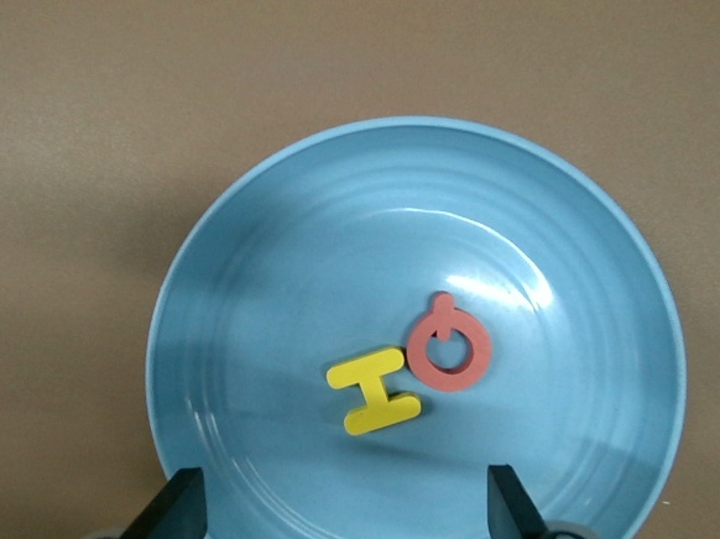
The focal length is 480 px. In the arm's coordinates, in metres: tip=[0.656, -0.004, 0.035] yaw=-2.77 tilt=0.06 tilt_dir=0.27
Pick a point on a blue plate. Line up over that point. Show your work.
Blue plate: at (229, 247)
Where the gripper would land: (355, 438)
Offset right in the image: about -0.046 m
Offset up in the image: about 0.077 m
Image right, in the arm's axes = (cos(yaw), sin(yaw)) = (cos(-2.77), sin(-2.77)) = (-0.932, -0.363)
Image up, in the arm's axes = (-sin(yaw), cos(yaw)) = (0.363, -0.932)
Move = offset right * image right + offset up * image up = -0.046 * (-0.932, -0.363) + 0.077 * (0.363, -0.932) = (0.071, -0.055) m
Goal = tip + move = (0.656, -0.004) + (0.071, -0.055) = (0.727, -0.059) m
Length of the move = sqrt(0.071^2 + (-0.055)^2) = 0.090 m
Already lined up (within 0.02 m)? 0.090 >= 0.02, so no
